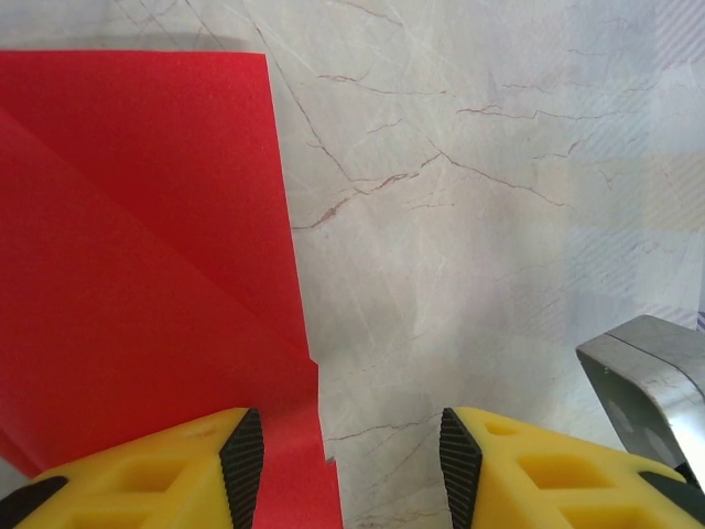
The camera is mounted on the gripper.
How far is the spot at [100, 198] from me, looking through this camera, in metres? -> 0.07 m
Which is further into the scene, the spot at [639, 71] or the paper plane @ [143, 254]? -> The spot at [639, 71]
Now find how far the paper plane @ [143, 254] is from the spot at [100, 198]. Answer in metres. -> 0.01 m
Ranking the spot at [592, 141] and the spot at [161, 66] by distance from the camera, which comes out farther? -> The spot at [592, 141]
